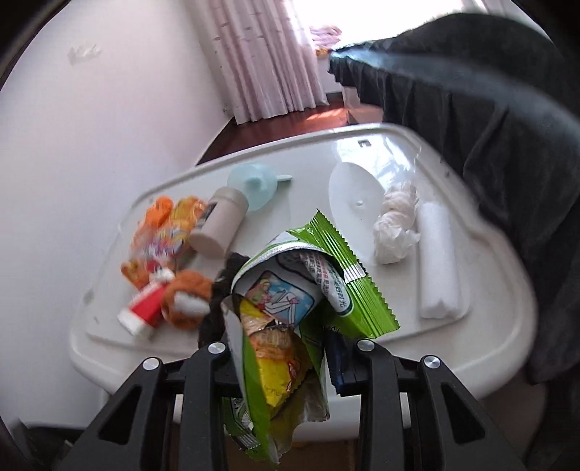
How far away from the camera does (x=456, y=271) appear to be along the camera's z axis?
0.475ft

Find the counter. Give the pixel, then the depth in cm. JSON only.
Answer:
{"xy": [399, 344], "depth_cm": 14.5}

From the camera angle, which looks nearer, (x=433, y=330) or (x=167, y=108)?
(x=433, y=330)

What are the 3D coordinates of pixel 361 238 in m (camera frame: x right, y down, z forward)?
(0.069, -0.013, 0.218)

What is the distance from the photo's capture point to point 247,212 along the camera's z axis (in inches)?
11.50

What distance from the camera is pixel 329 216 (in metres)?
0.25

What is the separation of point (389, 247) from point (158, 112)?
1237mm

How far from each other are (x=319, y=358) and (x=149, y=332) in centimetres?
20.0

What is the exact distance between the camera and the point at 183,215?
26.5 centimetres

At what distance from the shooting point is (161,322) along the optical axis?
8.28 inches

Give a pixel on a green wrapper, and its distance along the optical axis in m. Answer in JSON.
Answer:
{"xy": [326, 290], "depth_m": 0.079}

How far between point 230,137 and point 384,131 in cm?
161.4

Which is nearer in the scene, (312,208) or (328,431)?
(328,431)

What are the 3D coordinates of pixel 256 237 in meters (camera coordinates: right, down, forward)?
(-0.043, -0.017, 0.258)

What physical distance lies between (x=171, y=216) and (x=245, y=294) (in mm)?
240

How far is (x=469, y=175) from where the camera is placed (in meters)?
0.19

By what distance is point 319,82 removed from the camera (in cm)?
145.9

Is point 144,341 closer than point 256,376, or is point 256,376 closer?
point 256,376

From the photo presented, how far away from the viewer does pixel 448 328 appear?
13.8cm
